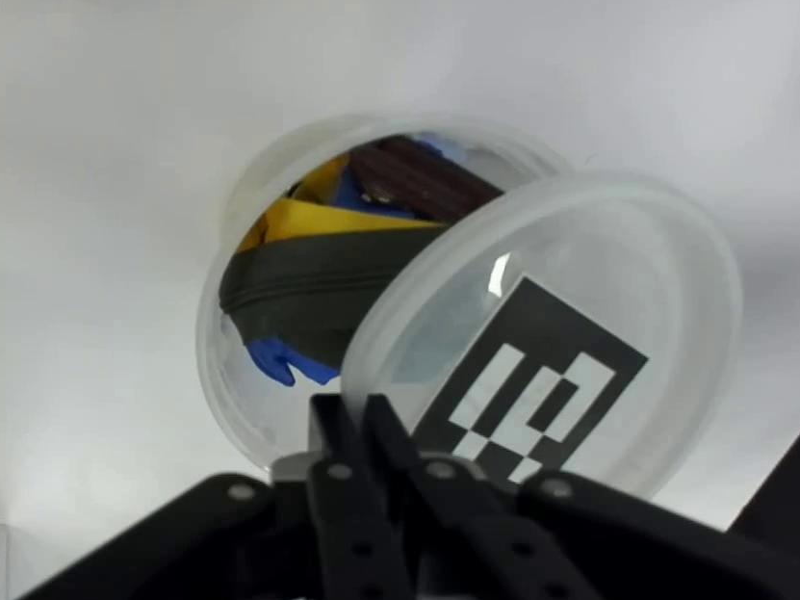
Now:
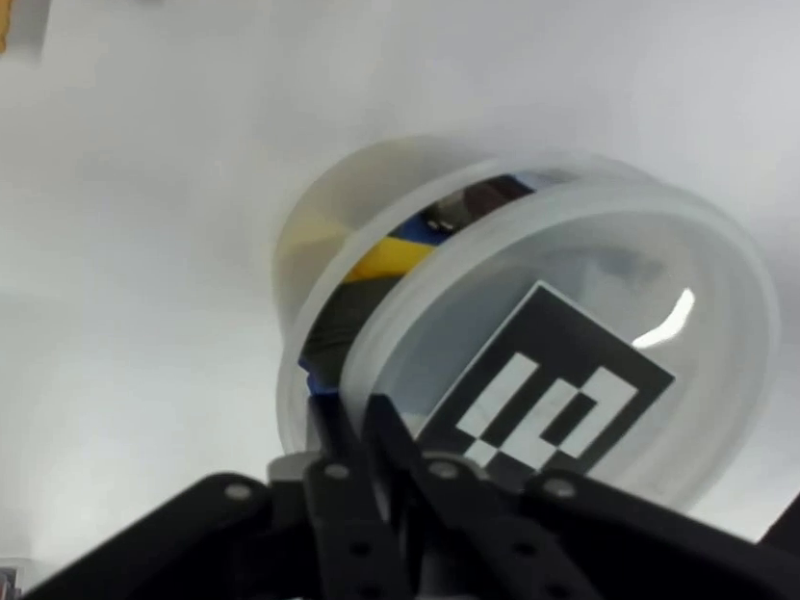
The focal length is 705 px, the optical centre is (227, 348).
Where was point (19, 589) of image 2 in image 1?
out of view
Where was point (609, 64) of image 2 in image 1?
[537, 44]
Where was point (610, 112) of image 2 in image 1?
[541, 91]
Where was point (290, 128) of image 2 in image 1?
[230, 108]
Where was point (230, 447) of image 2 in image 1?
[190, 417]
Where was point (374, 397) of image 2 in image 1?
moved
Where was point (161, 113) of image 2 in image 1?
[107, 94]
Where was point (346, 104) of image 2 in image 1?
[282, 85]
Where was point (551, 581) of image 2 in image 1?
on the gripper
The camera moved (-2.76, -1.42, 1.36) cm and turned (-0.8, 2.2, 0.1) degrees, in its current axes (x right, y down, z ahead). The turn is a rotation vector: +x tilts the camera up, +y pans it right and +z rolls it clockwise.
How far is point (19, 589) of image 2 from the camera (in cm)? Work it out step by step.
Match in image 1: out of view, so can't triangulate
Estimated depth ≈ 28.9 cm
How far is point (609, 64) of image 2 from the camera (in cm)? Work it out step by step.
Match in image 1: (537, 44)
Lens distortion: small
Corrected for the turn = (537, 44) rotated by (0.8, -2.2, -0.1) degrees = (506, 37)
Shift in x = 506 - 609 = -103 px
Pixels from centre = 506 - 227 = 279 px
Depth = (focal length × move right - pixels from centre × move ahead) / shift = (705 × (-2.76) - 279 × 1.36) / (-103) = (-1945.8 - 379.44) / (-103) = -2325.24 / (-103) = 22.6 cm
